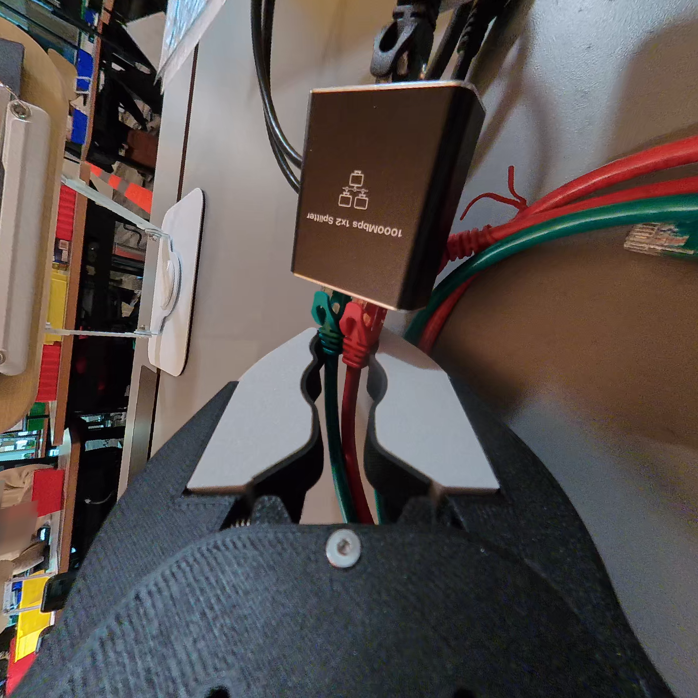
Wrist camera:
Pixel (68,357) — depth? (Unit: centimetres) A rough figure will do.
126
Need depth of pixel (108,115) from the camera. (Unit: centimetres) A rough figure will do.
323
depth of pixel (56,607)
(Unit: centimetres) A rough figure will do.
41
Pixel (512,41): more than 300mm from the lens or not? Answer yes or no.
no
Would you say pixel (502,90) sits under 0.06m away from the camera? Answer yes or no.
no
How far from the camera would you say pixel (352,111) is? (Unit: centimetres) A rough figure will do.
9
